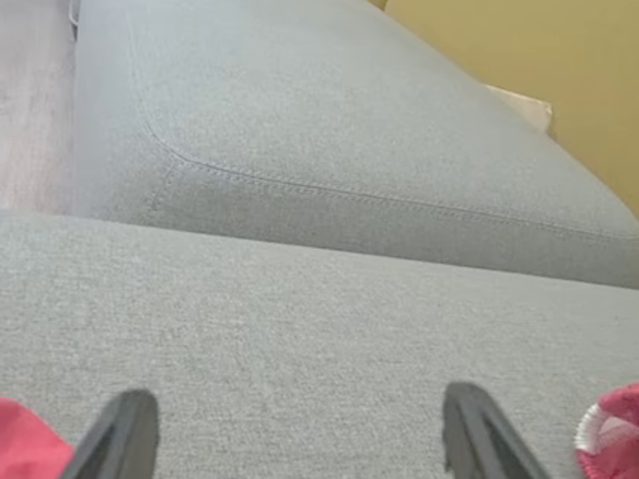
### Does pixel x=47, y=384 lie farther from the camera than pixel x=379, y=198?
Nope

### Okay, pixel x=609, y=71 versus pixel x=293, y=348: which one's closer to the camera?
Pixel x=293, y=348

### Need depth of pixel x=2, y=160 from the camera.
123.4 cm

### Compute the depth of pixel x=391, y=306 in camera coordinates.
37.6 cm

### Report the depth value at pixel x=461, y=112.
86.7 cm

